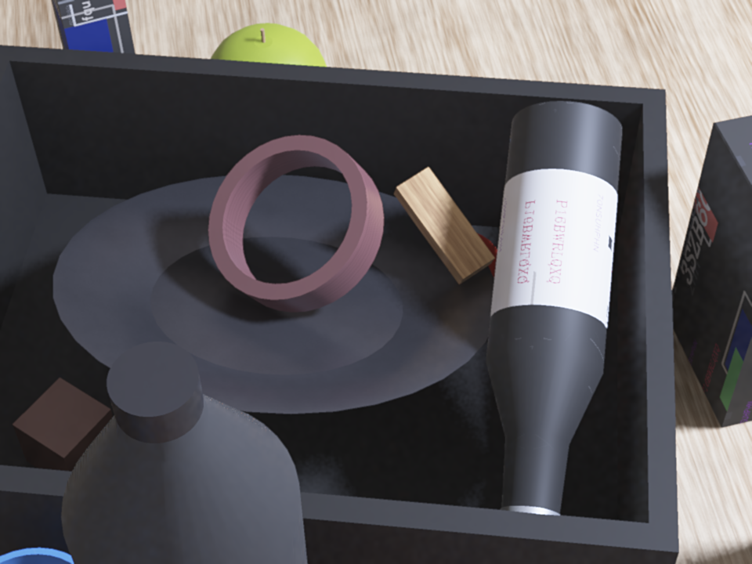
how far away is the block seen at x=443, y=225 from the bottle seen at x=551, y=291
Answer in centimeters.
9.8 cm.

From this vantage point, how far off is the surface at x=709, y=179 (centimeters)?
75.9 cm.

Tell me which of the surface at x=144, y=150 and the plate seen at x=250, y=342 sits nearer to the lens.
The plate seen at x=250, y=342.

